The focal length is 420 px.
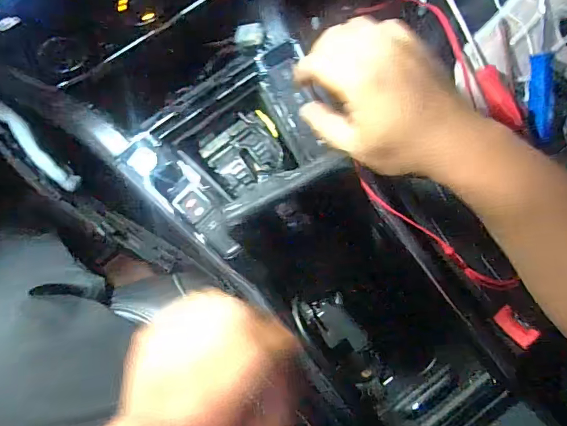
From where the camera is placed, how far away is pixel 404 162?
11.59 inches

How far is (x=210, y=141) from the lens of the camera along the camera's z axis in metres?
0.476

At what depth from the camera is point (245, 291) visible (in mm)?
432

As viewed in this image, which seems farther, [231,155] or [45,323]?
[231,155]

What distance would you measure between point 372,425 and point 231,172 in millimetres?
314

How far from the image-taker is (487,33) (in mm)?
437

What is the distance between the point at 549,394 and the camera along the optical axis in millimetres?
383

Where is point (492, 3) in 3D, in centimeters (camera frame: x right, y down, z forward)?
(22.3, -22.3, 43.2)

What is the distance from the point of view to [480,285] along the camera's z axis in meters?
0.437

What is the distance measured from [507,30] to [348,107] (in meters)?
0.271

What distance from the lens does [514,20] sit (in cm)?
43.3

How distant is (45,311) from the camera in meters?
0.339

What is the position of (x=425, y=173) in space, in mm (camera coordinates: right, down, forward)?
(103, -28, 296)

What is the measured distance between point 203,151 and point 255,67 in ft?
0.358

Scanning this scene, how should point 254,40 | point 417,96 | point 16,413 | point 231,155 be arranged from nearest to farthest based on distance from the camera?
1. point 417,96
2. point 16,413
3. point 254,40
4. point 231,155

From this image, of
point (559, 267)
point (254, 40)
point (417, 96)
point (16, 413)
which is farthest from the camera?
point (254, 40)

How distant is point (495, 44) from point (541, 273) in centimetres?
24.6

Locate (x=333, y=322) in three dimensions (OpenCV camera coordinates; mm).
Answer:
(59, 127, 483)

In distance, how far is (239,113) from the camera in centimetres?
47.1

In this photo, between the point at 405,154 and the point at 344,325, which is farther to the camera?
the point at 344,325

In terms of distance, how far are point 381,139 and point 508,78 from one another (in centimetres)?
24.9

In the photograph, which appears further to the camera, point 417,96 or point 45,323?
point 45,323

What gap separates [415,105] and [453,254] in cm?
21.3
